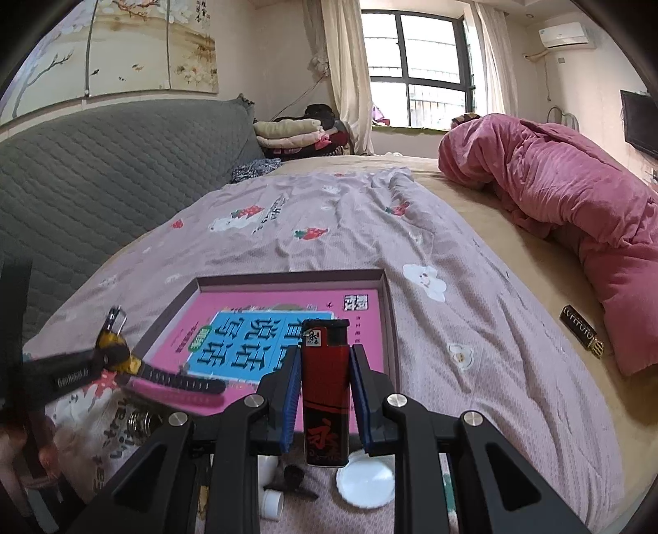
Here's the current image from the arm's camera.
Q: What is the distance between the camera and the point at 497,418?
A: 16.2 cm.
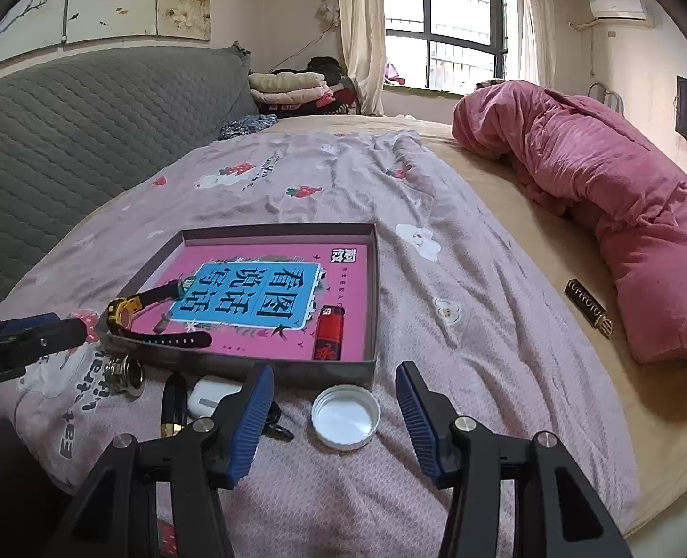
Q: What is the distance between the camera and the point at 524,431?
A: 16.7 cm.
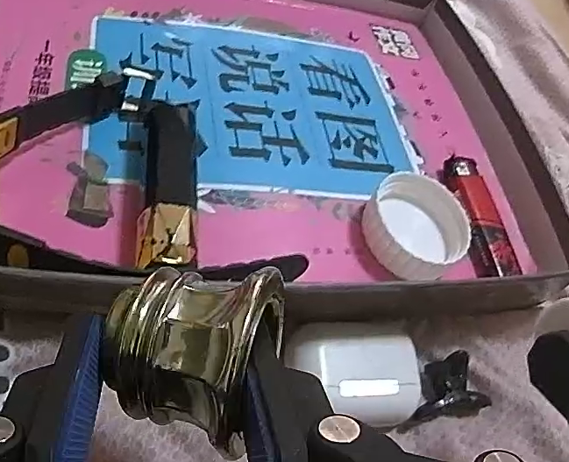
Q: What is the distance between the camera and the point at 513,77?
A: 40.1 cm.
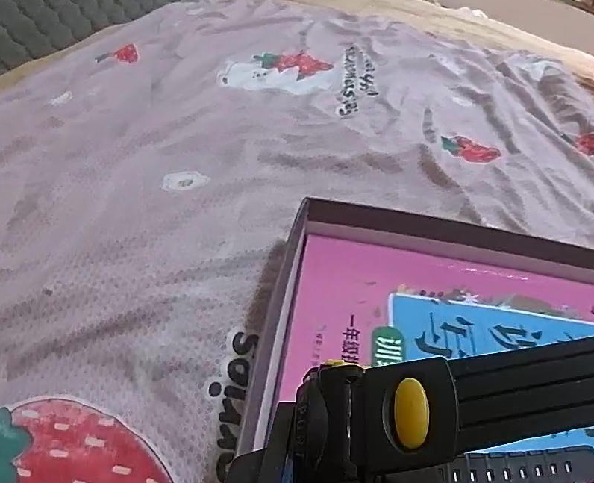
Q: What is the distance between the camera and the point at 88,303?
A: 23.1 cm.
